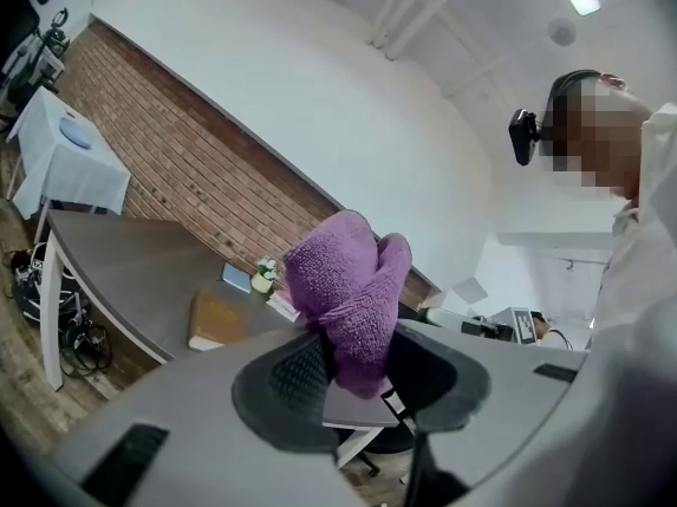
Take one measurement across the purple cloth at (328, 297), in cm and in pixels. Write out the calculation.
Actual span: about 6.1 cm
Endpoints: (290, 288), (397, 313)
Apparent span = sqrt((397 - 290)^2 + (313 - 288)^2) = 110 px
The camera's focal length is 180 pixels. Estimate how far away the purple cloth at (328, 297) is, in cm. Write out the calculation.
Distance from the camera = focal length * actual span / apparent span = 180 * 6.1 / 110 = 10.0 cm
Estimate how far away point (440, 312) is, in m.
0.209
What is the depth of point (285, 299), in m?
0.841
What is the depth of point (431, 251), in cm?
136.2
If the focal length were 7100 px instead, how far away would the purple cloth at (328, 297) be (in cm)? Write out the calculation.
Distance from the camera = focal length * actual span / apparent span = 7100 * 6.1 / 110 = 393.7 cm
